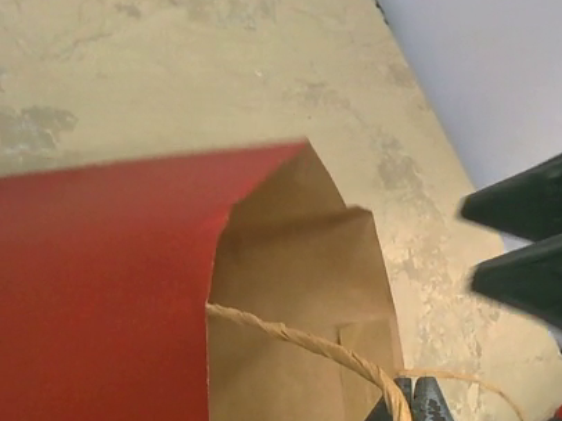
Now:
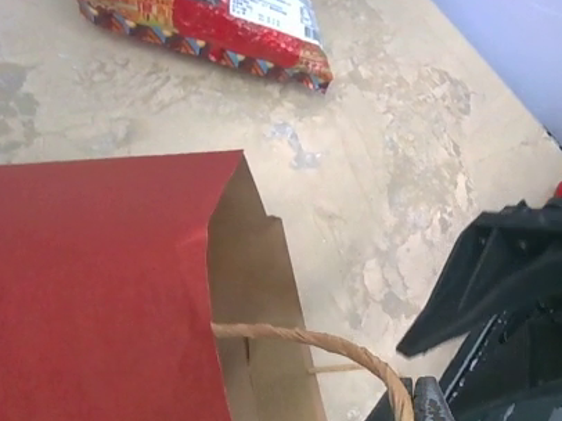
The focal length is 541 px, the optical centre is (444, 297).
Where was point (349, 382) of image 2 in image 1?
out of view
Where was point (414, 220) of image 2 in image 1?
hidden
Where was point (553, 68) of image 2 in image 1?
out of view
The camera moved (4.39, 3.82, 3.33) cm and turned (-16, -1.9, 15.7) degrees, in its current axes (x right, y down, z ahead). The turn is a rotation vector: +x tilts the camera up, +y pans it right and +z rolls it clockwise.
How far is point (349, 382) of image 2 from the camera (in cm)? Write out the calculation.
Match in image 1: out of view, so can't triangulate
Depth: about 48.8 cm
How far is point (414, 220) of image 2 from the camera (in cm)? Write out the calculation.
Match in image 1: hidden, so can't triangulate
Depth: about 59.2 cm
